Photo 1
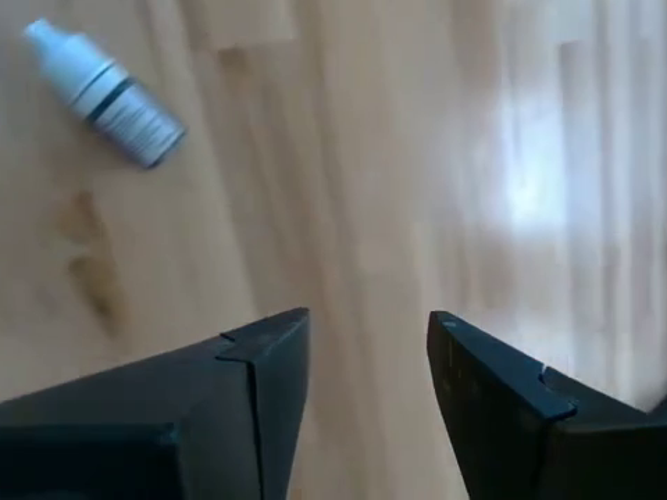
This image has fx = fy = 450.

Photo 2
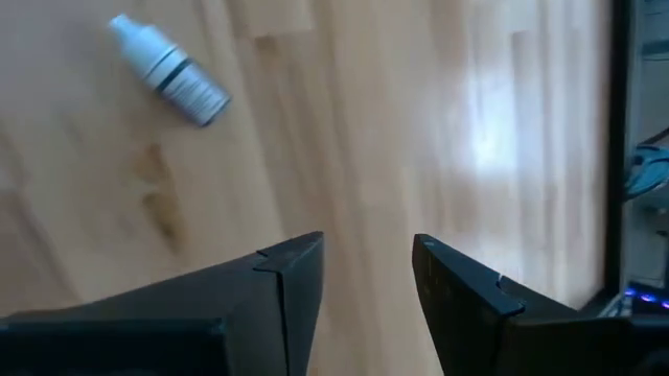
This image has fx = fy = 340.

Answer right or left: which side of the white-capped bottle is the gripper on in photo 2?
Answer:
right
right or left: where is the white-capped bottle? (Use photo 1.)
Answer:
left
